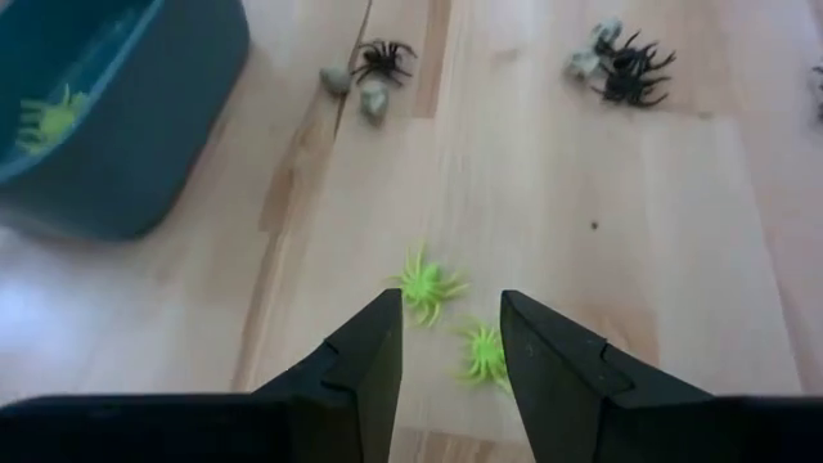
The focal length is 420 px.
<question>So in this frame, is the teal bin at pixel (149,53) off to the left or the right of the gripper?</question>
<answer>Left</answer>
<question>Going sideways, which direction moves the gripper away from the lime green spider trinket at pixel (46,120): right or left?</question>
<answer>Right</answer>
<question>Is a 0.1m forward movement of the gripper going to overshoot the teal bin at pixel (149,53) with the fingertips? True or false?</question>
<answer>True</answer>
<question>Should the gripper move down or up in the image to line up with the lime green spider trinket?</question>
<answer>Up</answer>
